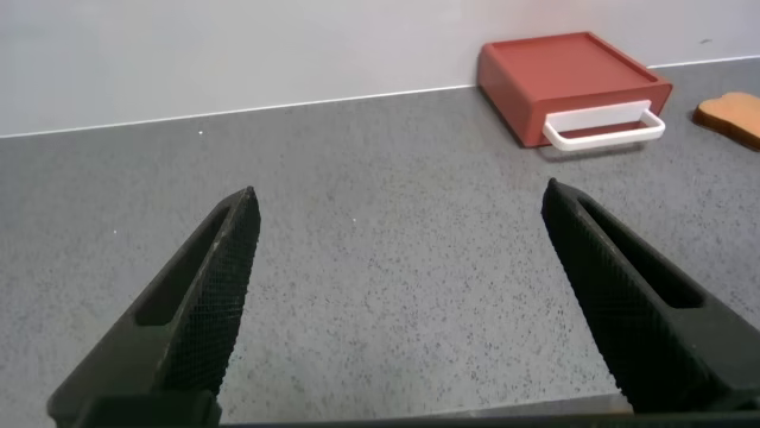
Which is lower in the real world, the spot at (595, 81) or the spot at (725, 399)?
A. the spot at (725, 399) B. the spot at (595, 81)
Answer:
B
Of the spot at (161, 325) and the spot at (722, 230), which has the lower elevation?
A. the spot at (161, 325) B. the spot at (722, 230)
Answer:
B
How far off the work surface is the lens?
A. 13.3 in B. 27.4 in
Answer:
A
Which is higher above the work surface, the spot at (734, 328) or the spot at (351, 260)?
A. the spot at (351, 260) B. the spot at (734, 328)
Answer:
B
